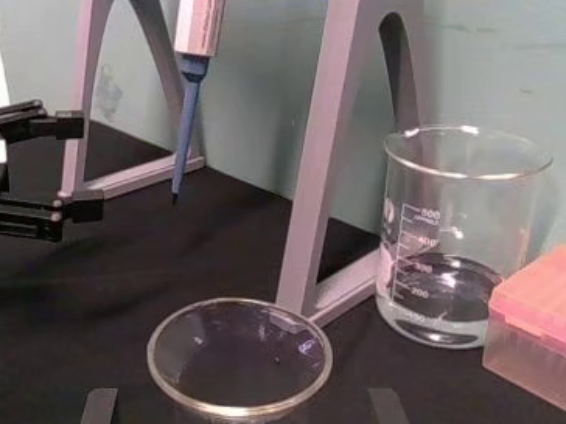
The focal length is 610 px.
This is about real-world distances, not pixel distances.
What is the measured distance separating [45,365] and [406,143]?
0.268m

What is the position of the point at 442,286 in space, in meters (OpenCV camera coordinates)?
(0.093, 0.044, 0.375)

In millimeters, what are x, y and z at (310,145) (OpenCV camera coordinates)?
(15, -40, 367)

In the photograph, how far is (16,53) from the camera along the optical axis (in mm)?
926

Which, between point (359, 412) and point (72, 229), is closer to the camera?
point (359, 412)

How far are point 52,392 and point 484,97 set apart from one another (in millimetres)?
335

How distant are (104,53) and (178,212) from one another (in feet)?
0.995

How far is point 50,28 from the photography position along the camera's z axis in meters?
0.822

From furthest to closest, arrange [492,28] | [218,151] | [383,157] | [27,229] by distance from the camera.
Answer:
1. [218,151]
2. [383,157]
3. [492,28]
4. [27,229]

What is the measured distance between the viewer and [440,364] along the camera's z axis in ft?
1.238

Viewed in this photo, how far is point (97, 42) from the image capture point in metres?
0.525

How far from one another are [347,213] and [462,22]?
7.49 inches

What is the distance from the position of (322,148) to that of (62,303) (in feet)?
0.698

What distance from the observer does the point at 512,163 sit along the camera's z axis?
383 mm

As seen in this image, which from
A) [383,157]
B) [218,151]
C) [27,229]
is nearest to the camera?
[27,229]

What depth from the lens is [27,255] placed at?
0.478 metres

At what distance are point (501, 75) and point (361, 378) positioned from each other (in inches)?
8.51

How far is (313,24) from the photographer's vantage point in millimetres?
513

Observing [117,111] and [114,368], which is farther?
[117,111]

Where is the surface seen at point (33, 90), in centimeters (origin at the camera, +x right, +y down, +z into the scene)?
(-39.2, -19.1, 92.5)

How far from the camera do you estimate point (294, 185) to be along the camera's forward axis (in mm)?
585

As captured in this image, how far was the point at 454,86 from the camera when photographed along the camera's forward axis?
0.441 m

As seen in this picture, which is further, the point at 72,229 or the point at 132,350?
the point at 72,229
